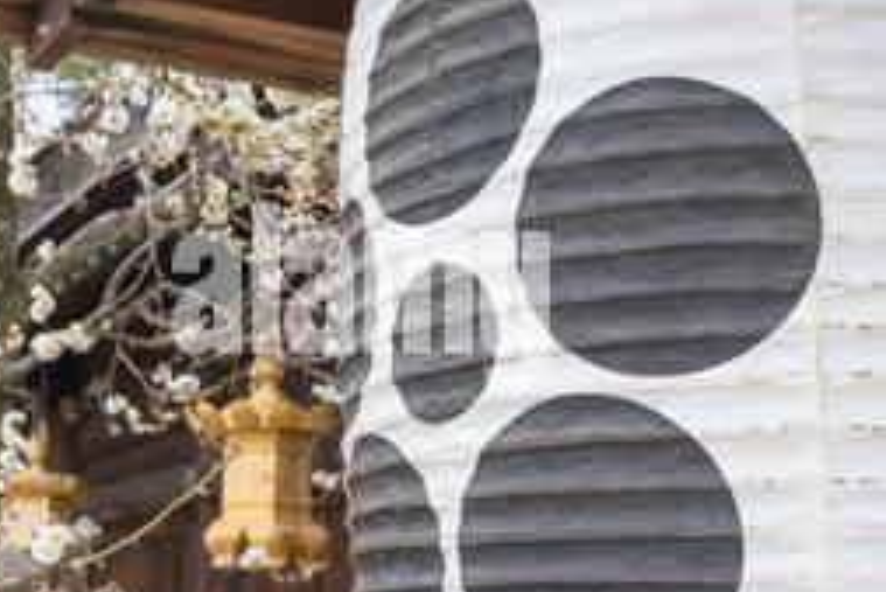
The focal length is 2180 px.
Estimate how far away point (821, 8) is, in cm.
167.5
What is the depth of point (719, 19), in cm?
168.1
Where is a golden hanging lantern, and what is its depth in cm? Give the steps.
Position in the image: (264, 478)
Edge pixels: (260, 359), (271, 572)
Size in pixels = √((271 - 260)² + (572 - 359)²) = 213 px
Actual size ≈ 36.0 cm
Distance = focal length · actual size / size in pixels = 2180 · 36.0 / 213 = 368.5 cm
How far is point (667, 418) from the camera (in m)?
1.647
